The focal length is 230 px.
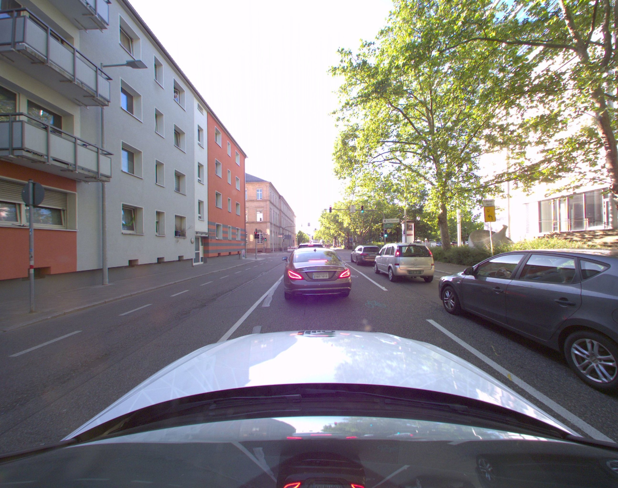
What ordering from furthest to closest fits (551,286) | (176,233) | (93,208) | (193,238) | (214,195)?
1. (214,195)
2. (193,238)
3. (176,233)
4. (93,208)
5. (551,286)

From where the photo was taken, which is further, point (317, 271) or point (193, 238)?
point (193, 238)

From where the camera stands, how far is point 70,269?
26.3 ft

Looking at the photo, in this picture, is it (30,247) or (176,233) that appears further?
(176,233)

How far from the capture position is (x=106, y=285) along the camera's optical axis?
8.99 m

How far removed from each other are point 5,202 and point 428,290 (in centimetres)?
1304

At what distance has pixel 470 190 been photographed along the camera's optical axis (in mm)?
16497

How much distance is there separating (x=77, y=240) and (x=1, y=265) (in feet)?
6.92

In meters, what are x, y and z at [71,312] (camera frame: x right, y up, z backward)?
(-6.12, -1.75, -5.87)

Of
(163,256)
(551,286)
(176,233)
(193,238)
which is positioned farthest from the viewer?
(193,238)

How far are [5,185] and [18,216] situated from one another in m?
0.92

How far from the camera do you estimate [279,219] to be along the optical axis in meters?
56.6

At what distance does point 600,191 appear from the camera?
7509 millimetres

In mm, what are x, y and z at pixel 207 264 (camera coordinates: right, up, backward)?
(-8342, -1729, -18232)

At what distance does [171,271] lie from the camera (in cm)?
1375

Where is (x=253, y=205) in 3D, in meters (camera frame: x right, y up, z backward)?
(-11.53, 7.14, -44.74)

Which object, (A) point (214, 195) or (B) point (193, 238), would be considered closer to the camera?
(B) point (193, 238)

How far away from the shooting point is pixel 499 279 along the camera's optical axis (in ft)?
12.3

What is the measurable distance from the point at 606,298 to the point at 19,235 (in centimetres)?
1222

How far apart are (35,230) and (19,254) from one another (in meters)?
0.80

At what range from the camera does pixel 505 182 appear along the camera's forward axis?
53.6 ft

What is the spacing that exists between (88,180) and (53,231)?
2026 millimetres

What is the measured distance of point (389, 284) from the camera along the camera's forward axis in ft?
28.7
